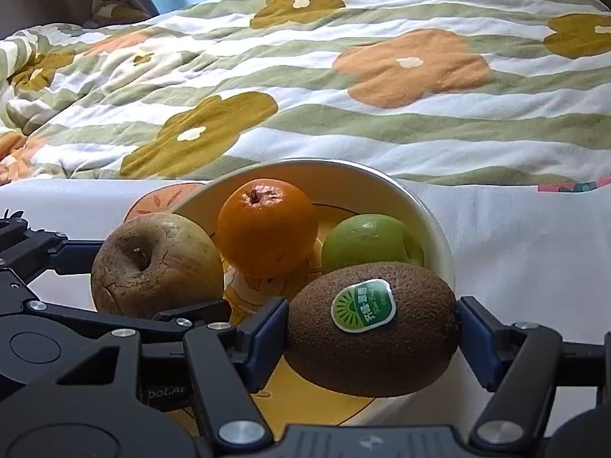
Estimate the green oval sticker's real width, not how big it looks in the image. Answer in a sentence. It measures about 0.7 in.
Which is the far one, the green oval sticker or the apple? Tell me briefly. The apple, by depth.
